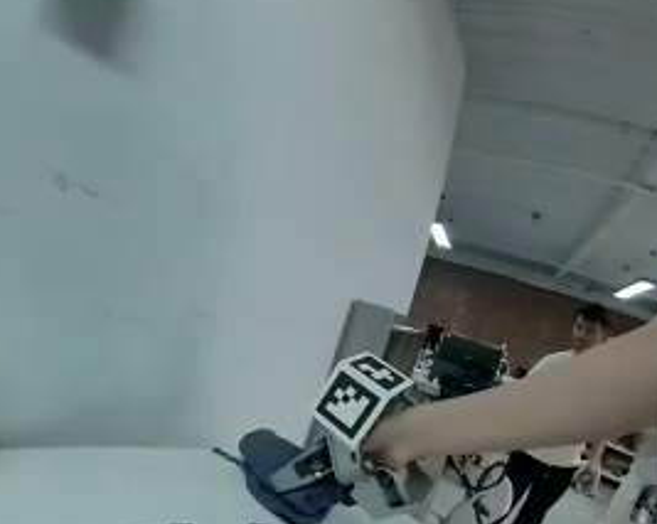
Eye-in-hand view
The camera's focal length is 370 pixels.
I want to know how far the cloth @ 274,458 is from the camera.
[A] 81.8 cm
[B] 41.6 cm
[B] 41.6 cm
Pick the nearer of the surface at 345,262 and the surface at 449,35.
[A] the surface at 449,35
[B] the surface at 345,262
[B] the surface at 345,262
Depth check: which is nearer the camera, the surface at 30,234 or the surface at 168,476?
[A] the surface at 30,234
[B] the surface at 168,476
[A] the surface at 30,234
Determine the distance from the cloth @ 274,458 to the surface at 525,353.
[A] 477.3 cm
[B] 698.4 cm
[A] 477.3 cm
